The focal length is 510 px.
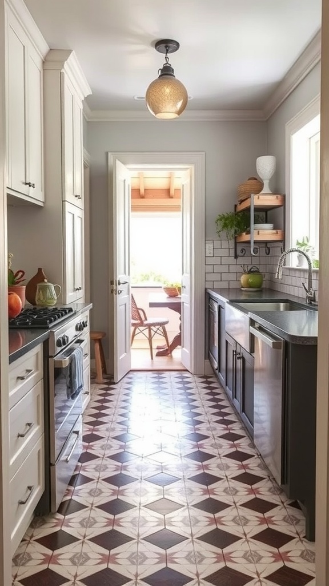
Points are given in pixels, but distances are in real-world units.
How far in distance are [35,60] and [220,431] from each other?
9.06ft

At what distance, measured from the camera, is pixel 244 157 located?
204 inches

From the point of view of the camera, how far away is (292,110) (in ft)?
13.6

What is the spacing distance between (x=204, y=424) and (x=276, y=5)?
9.05 feet

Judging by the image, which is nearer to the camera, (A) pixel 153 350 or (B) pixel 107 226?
(B) pixel 107 226

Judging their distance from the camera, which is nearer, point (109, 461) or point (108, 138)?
point (109, 461)

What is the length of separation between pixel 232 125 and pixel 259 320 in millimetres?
3098

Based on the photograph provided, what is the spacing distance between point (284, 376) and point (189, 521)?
79 cm

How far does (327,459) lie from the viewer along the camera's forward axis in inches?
43.0

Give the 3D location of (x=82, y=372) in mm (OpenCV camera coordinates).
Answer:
(-484, 471, 2986)

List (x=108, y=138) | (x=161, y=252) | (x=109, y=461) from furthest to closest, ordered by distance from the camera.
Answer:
(x=161, y=252)
(x=108, y=138)
(x=109, y=461)

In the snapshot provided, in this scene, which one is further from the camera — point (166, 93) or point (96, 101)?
point (96, 101)

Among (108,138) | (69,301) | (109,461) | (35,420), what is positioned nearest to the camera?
(35,420)

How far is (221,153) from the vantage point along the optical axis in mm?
5176

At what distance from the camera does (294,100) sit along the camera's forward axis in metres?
4.11

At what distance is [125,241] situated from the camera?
5.13 metres

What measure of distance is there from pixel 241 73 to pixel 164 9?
1.20 m

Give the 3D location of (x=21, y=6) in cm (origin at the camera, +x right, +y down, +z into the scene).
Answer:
(-80, -161, 283)

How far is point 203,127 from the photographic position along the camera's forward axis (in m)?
5.15

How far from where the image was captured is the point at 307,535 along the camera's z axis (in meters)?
2.13

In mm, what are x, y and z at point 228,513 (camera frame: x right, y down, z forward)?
(301, 1029, 2369)

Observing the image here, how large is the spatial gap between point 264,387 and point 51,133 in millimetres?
2227

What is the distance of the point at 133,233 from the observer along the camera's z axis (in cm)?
835
